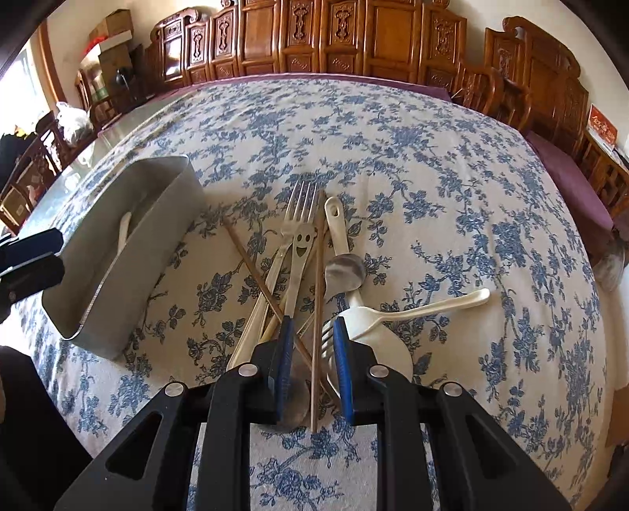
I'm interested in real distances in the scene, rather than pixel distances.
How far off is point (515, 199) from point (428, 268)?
8.11 inches

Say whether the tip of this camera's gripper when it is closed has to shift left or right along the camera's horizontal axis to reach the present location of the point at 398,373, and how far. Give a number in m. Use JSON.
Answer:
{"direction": "right", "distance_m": 0.029}

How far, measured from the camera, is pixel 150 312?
0.17 meters

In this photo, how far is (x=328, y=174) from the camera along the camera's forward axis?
0.25 m

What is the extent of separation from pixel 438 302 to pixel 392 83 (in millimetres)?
1081

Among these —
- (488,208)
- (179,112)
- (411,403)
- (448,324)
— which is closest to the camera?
(411,403)

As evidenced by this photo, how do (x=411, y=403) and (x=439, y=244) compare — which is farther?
(x=439, y=244)

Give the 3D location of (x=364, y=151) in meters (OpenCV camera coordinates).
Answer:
(0.065, -0.144, 0.278)

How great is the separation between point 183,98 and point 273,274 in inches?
28.05

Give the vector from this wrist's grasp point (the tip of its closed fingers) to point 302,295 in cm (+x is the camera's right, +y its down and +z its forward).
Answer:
(-0.9, -1.5, 4.9)

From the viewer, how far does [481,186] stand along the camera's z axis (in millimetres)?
243

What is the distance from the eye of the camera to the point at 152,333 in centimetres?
16.2

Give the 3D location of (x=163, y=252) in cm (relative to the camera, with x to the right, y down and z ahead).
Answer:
(-13.7, -1.2, 19.1)

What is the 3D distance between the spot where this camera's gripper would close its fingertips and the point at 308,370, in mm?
37

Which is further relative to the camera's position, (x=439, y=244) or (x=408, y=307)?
(x=439, y=244)

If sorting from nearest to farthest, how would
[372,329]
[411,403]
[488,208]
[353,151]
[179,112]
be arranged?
[411,403] < [372,329] < [488,208] < [353,151] < [179,112]

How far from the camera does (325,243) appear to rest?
0.20m

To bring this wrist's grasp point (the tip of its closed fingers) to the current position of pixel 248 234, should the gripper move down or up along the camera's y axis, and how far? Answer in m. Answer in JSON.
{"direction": "up", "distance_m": 0.065}

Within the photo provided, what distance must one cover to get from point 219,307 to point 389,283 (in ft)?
0.43

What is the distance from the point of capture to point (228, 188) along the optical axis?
0.25 m

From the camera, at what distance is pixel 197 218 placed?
22.8cm

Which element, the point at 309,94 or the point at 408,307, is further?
the point at 309,94

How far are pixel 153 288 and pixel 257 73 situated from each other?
1.38 m

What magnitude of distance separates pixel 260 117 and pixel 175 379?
0.40 m

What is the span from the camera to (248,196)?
0.24 metres

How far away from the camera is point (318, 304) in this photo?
173 millimetres

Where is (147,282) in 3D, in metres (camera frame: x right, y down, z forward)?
(-0.145, 0.015, 0.176)
